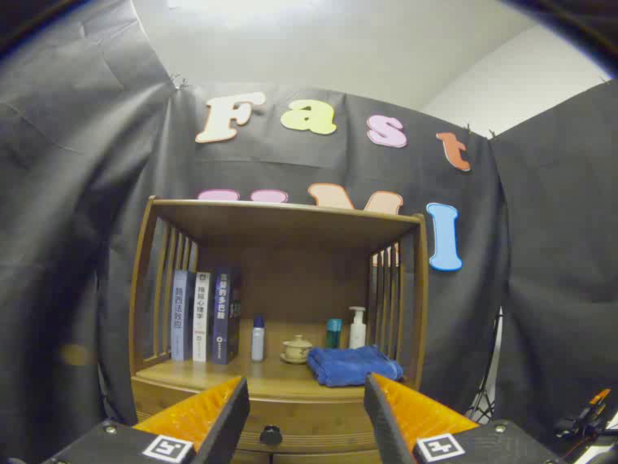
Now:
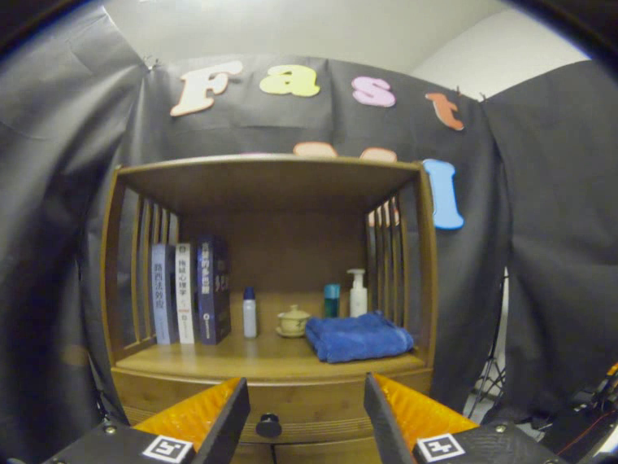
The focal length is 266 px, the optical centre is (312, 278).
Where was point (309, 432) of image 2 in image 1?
[306, 444]
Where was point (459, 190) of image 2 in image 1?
[460, 231]
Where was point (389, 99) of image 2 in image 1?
[400, 140]
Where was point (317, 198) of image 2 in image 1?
[328, 239]
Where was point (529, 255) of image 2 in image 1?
[524, 294]
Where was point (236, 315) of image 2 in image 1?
[245, 340]
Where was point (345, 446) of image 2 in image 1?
[336, 458]
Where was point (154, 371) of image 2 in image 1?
[168, 382]
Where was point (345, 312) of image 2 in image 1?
[345, 344]
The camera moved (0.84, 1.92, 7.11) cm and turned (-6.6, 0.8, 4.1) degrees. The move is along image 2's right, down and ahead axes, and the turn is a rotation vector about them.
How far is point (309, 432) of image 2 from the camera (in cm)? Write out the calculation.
Match in image 1: (306, 444)
Lens distortion: too large to triangulate
Depth ≈ 34.8 cm
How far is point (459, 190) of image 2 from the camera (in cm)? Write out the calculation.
Match in image 1: (460, 231)
Lens distortion: too large to triangulate
Depth ≈ 84.3 cm
